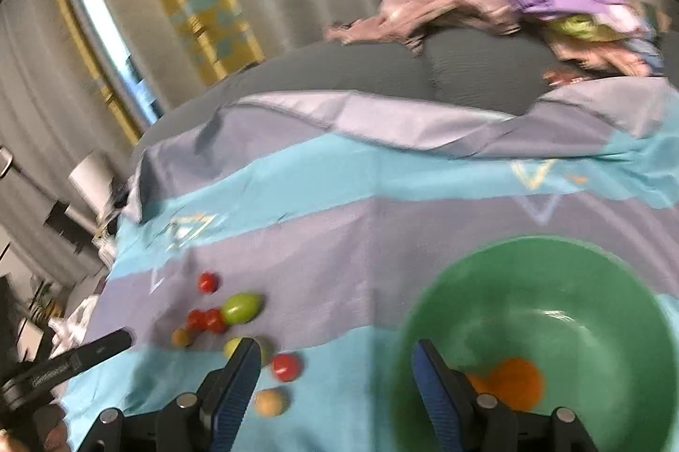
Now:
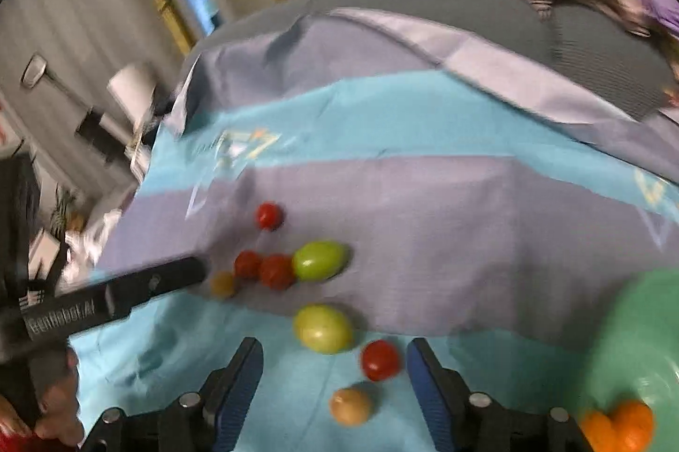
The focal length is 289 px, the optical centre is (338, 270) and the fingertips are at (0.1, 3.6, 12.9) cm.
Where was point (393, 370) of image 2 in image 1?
[298, 373]
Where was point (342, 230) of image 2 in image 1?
[260, 282]
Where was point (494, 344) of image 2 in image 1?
[357, 340]
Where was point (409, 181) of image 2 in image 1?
[302, 235]
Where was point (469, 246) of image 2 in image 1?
[345, 274]
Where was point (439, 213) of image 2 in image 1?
[325, 254]
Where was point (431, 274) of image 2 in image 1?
[320, 300]
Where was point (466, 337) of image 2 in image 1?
[341, 339]
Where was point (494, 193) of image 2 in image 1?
[362, 229]
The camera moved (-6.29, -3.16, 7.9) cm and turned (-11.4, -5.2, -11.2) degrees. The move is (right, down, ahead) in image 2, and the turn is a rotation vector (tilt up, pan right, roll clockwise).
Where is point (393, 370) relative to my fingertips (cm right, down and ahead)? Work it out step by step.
In image 1: (298, 373)
Lens distortion: too large to triangulate
Estimated depth ≈ 17.4 cm
Right of the camera ≈ 3.5 cm
Down from the camera ≈ 6.4 cm
Offset = (right, down, depth) - fingertips = (3.5, 6.4, 17.4) - (0.1, 3.6, 12.9) = (3.4, 2.8, 4.5) cm
Between the fingers? no
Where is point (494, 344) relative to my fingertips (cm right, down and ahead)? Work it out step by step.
In image 1: (357, 340)
Lens distortion: too large to triangulate
Estimated depth ≈ 14.9 cm
Right of the camera ≈ 9.2 cm
Down from the camera ≈ 4.4 cm
Offset = (right, down, depth) - fingertips = (9.2, 4.4, 14.9) - (0.1, 3.6, 12.9) = (9.1, 0.8, 2.0) cm
Between the fingers? no
